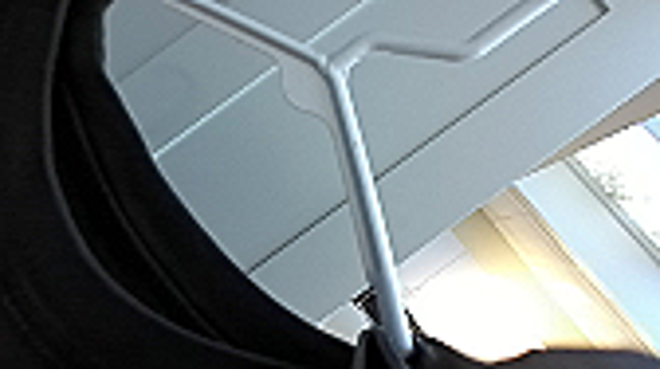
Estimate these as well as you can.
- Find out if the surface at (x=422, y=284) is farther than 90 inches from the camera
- yes
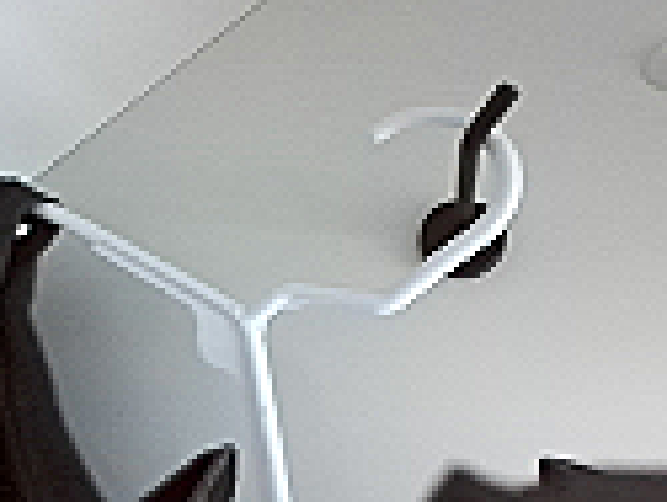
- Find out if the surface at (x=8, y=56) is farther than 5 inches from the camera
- yes
